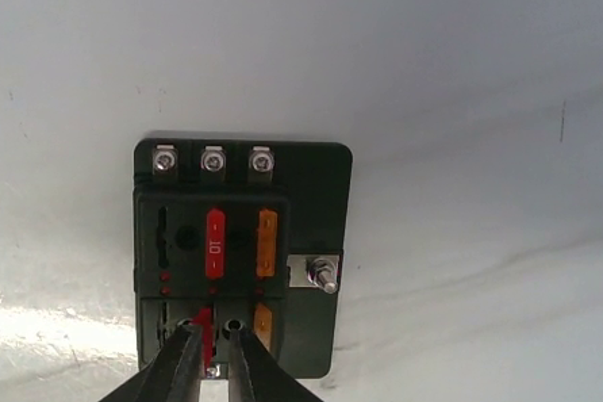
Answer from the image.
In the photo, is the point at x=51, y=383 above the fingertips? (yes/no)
no
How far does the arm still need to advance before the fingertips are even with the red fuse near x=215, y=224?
1.4 inches
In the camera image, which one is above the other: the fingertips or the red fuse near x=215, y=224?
the red fuse near x=215, y=224
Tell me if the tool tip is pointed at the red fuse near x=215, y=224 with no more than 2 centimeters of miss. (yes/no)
yes
